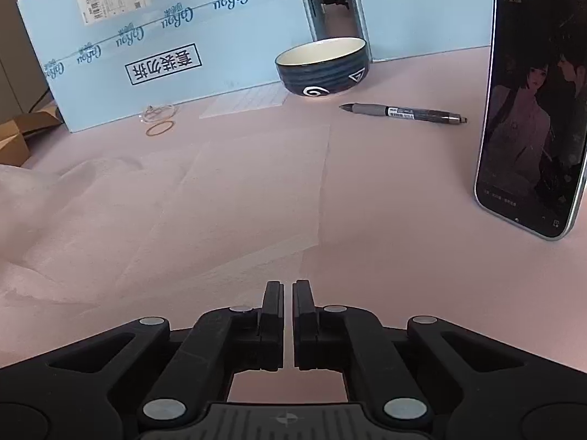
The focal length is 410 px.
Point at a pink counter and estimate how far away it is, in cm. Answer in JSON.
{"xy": [406, 254], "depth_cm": 23.6}
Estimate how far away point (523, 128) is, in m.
0.208
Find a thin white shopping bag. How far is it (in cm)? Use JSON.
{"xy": [119, 210], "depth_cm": 38.0}
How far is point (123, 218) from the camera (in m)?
0.367
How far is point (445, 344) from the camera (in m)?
0.076
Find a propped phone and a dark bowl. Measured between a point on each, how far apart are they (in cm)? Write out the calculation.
Propped phone: pixel (543, 133), depth ≈ 19.6 cm
Dark bowl: pixel (322, 67), depth ≈ 43.9 cm
Difference across the image ≈ 14.7 cm
Depth difference = 43.9 - 19.6 = 24.3 cm
Distance = √(difference across the image² + depth difference²) = √(14.7² + 24.3²) = 28.4 cm
